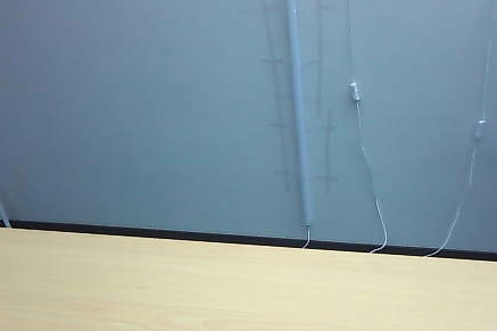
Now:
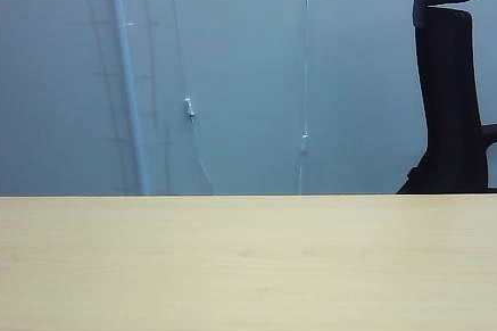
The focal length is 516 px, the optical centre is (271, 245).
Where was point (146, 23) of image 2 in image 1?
[316, 6]
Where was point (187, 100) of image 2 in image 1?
[353, 85]
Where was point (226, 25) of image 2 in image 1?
[402, 4]
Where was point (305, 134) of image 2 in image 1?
[481, 120]
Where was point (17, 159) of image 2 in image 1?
[188, 143]
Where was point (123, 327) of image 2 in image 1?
out of view
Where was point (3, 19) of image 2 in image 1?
[180, 10]
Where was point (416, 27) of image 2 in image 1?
out of view
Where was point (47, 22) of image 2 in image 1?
[220, 11]
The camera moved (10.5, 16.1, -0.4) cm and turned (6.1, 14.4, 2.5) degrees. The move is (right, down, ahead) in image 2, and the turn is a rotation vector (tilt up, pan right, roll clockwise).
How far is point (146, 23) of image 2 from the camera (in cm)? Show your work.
Same point in image 1: (316, 6)
Lens distortion: small
Corrected for the turn = (316, 6) rotated by (-6.1, -14.4, -2.5) degrees = (177, 69)
Disparity in y = 69 - 23 = 46 px
Pixels from centre = 69 - 245 = -176 px
Depth = (focal length × move down - pixels from centre × move ahead) / disparity = (516 × 16.1 - (-176) × (-0.4)) / 46 = (8307.6 - 70.4) / 46 = 8237.2 / 46 = 179.1 cm
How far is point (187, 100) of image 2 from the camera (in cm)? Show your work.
Same point in image 1: (353, 85)
Lens distortion: small
Corrected for the turn = (353, 85) rotated by (-6.1, -14.4, -2.5) degrees = (216, 144)
Disparity in y = 144 - 100 = 44 px
Pixels from centre = 144 - 245 = -101 px
Depth = (focal length × move down - pixels from centre × move ahead) / disparity = (516 × 16.1 - (-101) × (-0.4)) / 44 = (8307.6 - 40.4) / 44 = 8267.2 / 44 = 187.9 cm
